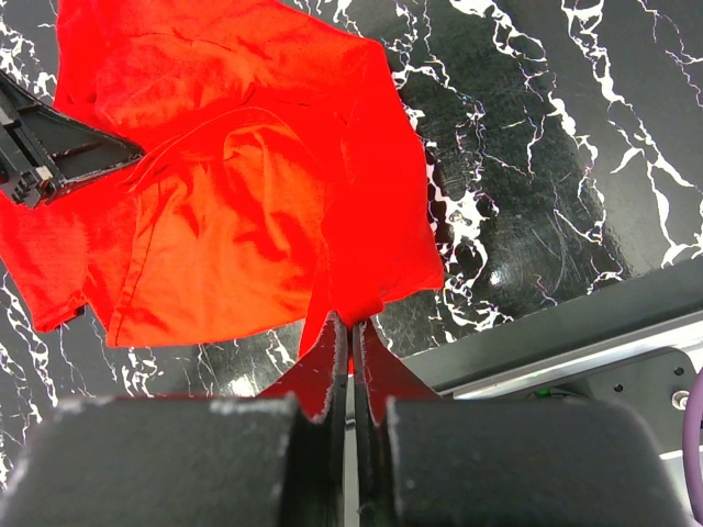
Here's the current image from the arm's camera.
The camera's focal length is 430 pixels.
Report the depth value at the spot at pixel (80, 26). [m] Its depth is about 0.403m.
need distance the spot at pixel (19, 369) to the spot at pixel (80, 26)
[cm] My estimate is 37.3cm.
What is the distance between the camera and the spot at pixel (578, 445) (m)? Roughly 0.032m from the viewpoint.
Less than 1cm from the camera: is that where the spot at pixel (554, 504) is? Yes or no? no
